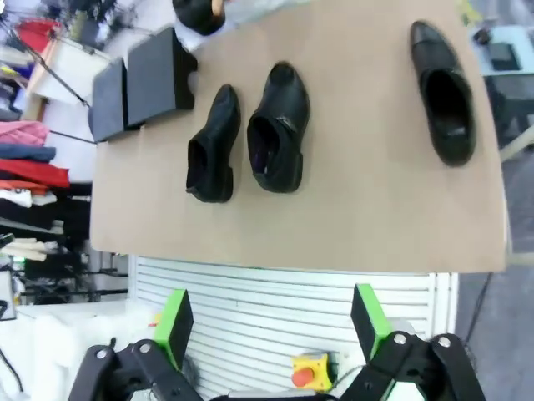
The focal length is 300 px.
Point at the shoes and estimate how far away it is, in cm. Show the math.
Position in the image: (277, 139)
Edges: (248, 123), (305, 130)
Span in pixels = sqrt((305 - 248)^2 + (130 - 123)^2) = 57 px
Physical span ≈ 10.5 cm
Distance = focal length * physical span / span in pixels = 300 * 10.5 / 57 = 55.3 cm
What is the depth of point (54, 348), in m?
0.615
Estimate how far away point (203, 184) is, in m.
0.575
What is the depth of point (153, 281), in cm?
96.9
